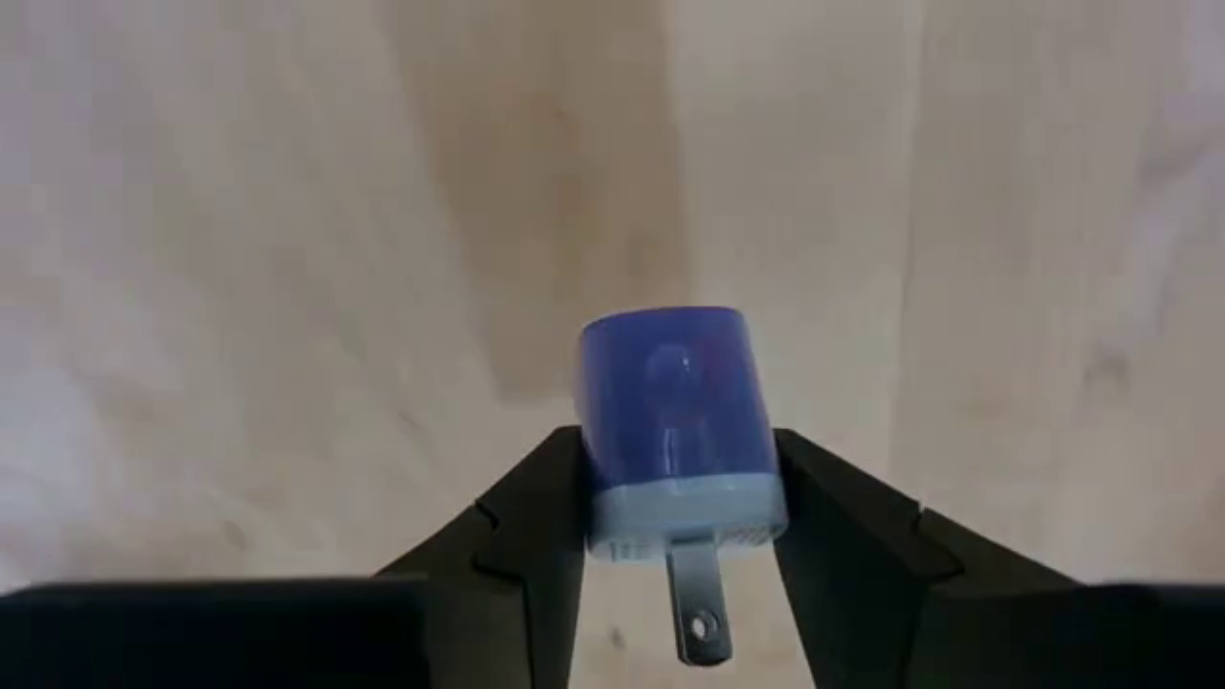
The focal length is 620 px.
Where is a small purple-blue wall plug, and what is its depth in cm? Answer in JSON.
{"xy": [670, 400], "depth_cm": 9.1}
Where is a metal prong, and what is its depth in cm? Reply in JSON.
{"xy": [693, 613], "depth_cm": 8.9}
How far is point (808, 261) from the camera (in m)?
0.14
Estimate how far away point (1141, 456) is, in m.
0.17
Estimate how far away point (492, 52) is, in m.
0.11
